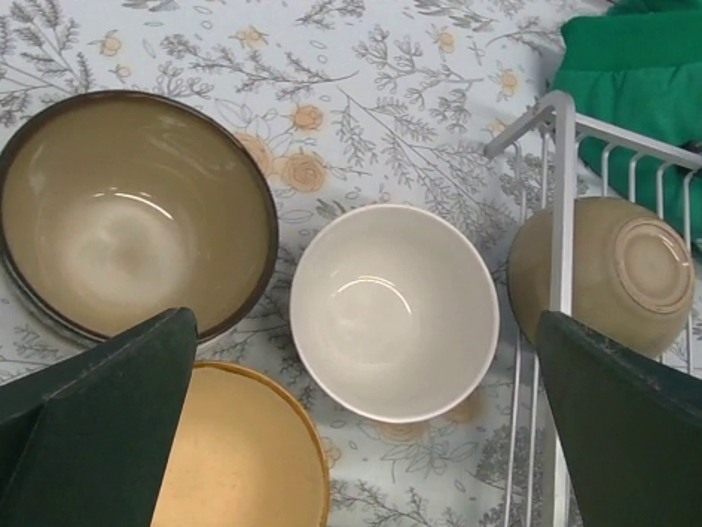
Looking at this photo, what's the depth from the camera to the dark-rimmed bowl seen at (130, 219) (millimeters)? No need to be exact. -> 277mm
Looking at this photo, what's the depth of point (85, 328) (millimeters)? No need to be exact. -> 212mm
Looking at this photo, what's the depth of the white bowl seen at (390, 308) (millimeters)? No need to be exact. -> 359mm
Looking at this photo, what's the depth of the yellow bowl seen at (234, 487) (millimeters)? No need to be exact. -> 311mm
